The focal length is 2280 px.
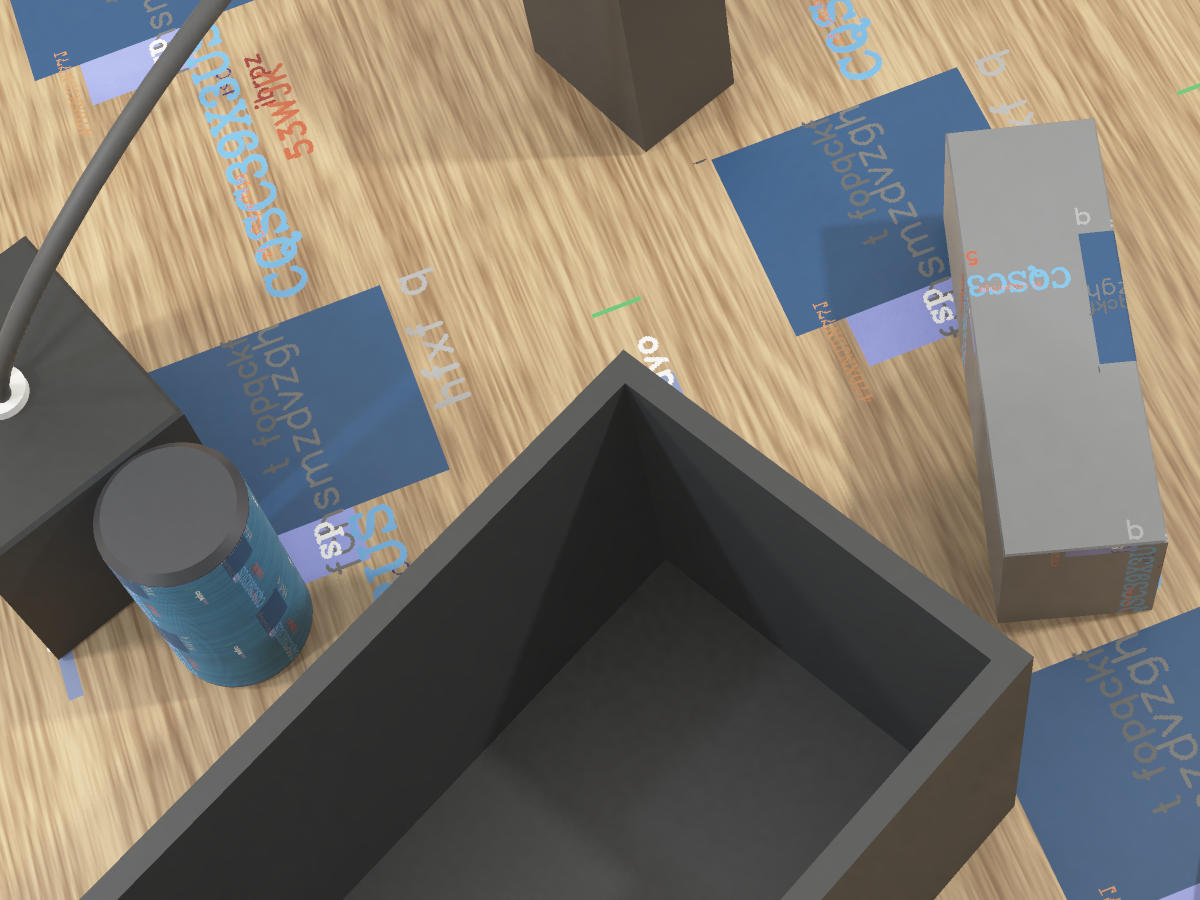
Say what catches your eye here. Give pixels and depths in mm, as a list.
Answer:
- box [1051, 374]: 973 mm

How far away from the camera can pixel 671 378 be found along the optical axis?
3.535 feet

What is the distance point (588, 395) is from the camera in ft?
2.901

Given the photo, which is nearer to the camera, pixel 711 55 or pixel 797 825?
pixel 797 825

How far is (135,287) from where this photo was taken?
1138 mm

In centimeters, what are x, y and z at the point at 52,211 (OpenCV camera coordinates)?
(-28.0, -12.2, 116.5)

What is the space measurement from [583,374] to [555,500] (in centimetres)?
19.3

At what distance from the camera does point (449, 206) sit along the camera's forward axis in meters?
1.137

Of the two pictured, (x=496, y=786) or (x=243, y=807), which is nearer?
(x=243, y=807)

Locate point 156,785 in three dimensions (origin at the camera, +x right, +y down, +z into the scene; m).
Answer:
(-0.197, 0.149, 1.016)

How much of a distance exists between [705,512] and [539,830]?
6.36 inches

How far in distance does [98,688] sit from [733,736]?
0.291 meters

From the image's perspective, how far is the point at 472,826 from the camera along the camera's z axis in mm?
986

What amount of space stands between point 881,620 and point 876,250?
276 mm

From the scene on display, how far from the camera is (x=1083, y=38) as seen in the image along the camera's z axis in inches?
44.76

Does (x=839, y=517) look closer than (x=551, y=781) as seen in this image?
Yes

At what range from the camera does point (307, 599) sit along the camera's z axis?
1.032 metres

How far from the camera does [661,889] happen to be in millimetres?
963
